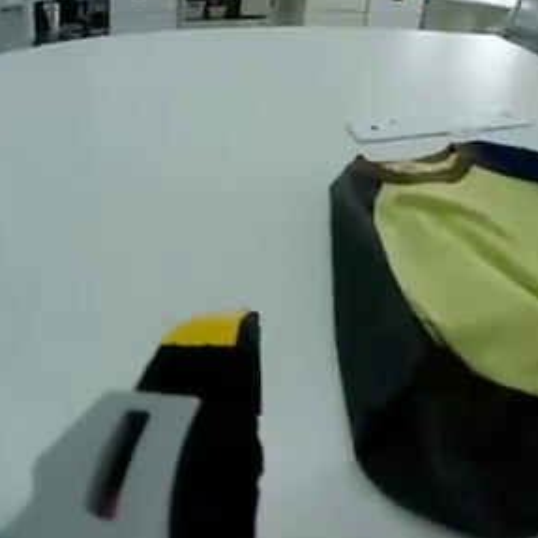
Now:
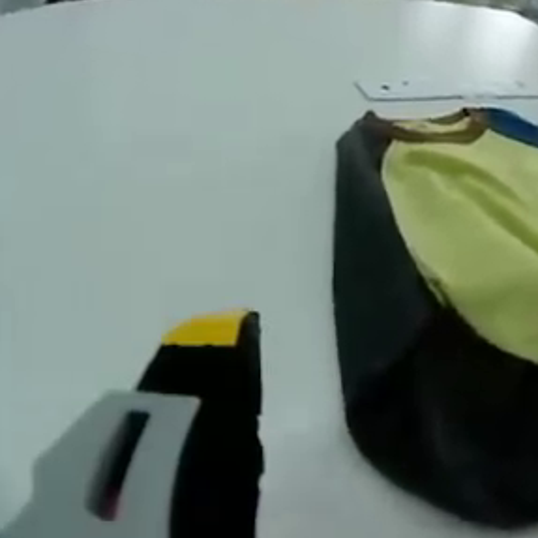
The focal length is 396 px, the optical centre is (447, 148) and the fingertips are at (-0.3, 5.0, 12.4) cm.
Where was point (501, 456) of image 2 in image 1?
[497, 477]
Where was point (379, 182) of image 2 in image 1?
[372, 225]
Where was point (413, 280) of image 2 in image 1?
[408, 320]
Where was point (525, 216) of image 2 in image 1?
[512, 251]
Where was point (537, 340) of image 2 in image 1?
[526, 371]
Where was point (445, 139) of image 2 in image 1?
[433, 179]
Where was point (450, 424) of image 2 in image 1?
[449, 450]
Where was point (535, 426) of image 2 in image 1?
[528, 449]
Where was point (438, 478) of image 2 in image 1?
[439, 498]
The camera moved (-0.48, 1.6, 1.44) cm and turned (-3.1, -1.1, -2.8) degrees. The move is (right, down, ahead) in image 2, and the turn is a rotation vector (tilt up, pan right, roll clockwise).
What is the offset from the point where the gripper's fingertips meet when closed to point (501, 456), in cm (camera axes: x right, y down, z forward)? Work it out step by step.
In image 1: (497, 477)
Lens distortion: too large to triangulate
Estimated depth ≈ 13.8 cm
Right of the camera ≈ 2.5 cm
Down from the camera ≈ 14.0 cm
From the fingertips = (right, down, depth) - fingertips = (2.5, 14.0, 13.8) - (-0.3, 5.0, 12.4) = (2.8, 9.0, 1.4) cm
Between the fingers? no
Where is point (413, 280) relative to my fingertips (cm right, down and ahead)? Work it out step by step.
In image 1: (408, 320)
Lens distortion: too large to triangulate
Estimated depth ≈ 21.3 cm
Right of the camera ≈ -1.9 cm
Down from the camera ≈ 7.4 cm
From the fingertips = (right, down, depth) - fingertips = (-1.9, 7.4, 21.3) - (-0.3, 5.0, 12.4) = (-1.6, 2.4, 8.9) cm
Between the fingers? no
